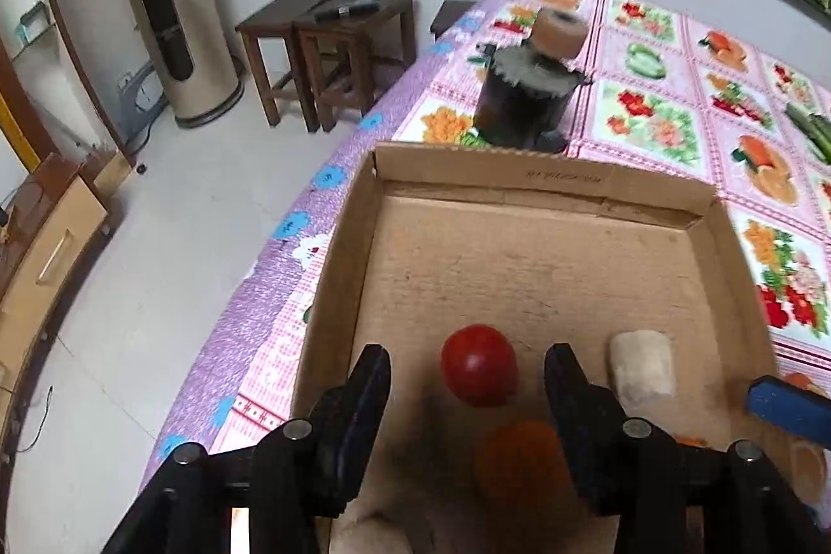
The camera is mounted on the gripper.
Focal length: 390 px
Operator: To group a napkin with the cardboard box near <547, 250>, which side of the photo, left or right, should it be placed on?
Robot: right
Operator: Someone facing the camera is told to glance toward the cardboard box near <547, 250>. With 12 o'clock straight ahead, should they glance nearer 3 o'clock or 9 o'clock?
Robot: 9 o'clock
